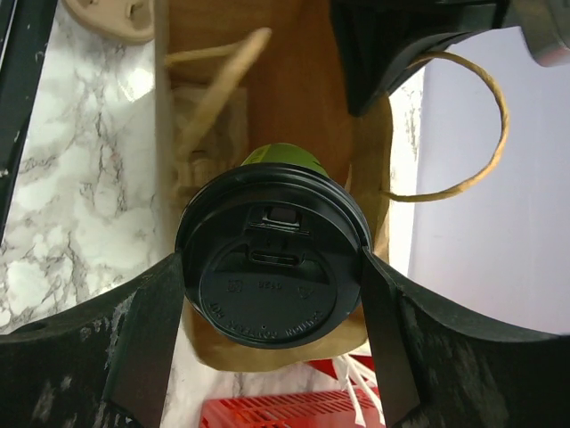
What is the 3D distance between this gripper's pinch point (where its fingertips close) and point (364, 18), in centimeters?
15.1

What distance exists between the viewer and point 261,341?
15.1 centimetres

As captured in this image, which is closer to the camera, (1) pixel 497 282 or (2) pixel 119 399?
(2) pixel 119 399

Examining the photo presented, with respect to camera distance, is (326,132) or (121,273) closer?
(326,132)

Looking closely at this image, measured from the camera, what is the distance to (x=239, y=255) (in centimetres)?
13.6

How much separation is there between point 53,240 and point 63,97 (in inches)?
6.69

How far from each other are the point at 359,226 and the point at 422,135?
75.7cm

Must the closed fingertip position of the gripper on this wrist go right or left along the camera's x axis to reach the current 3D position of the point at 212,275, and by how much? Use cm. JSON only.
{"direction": "left", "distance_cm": 2.4}

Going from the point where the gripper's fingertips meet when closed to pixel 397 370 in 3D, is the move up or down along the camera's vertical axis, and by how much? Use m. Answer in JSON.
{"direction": "down", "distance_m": 0.024}

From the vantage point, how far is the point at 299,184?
13.7cm

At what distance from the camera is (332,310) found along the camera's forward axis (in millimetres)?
146

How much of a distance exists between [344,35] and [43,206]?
0.379 meters

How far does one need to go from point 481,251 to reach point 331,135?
0.518m

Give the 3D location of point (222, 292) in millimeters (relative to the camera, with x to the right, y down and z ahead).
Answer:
(-27, 31, 142)

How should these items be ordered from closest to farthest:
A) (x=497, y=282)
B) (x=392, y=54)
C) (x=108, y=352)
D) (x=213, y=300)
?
(x=108, y=352) → (x=213, y=300) → (x=392, y=54) → (x=497, y=282)

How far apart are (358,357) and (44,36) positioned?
0.577 meters

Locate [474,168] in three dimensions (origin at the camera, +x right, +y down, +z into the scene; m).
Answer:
(0.378, -0.095, 0.702)

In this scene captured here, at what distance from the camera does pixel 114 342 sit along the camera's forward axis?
0.276 feet

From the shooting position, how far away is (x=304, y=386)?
59.9 centimetres

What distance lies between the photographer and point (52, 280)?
40.1 centimetres

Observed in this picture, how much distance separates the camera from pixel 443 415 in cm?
7.3

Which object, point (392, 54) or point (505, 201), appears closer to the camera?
point (392, 54)

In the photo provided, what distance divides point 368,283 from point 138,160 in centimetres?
40.9

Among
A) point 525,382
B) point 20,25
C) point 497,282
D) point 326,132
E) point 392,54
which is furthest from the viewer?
point 497,282

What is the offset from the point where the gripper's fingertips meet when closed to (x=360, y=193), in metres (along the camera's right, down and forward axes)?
(0.058, -0.036, 0.099)

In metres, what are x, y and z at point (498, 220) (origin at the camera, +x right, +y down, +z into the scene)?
(0.394, 0.009, 0.647)

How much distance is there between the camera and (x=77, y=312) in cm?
8.7
